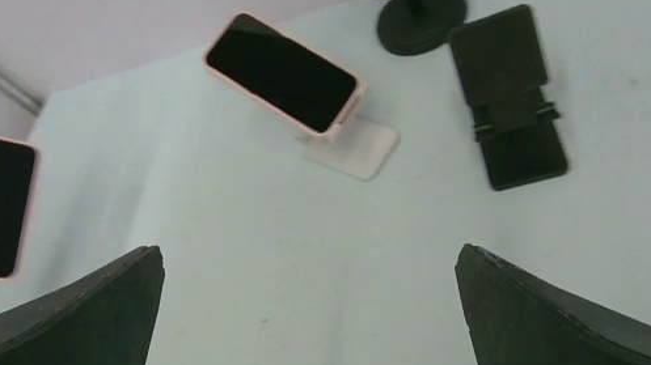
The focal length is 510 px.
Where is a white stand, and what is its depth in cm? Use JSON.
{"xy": [356, 152], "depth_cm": 55.7}
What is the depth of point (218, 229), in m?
0.60
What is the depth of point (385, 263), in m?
0.48
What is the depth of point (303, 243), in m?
0.53
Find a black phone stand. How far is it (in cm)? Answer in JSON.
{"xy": [497, 51], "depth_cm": 41.0}
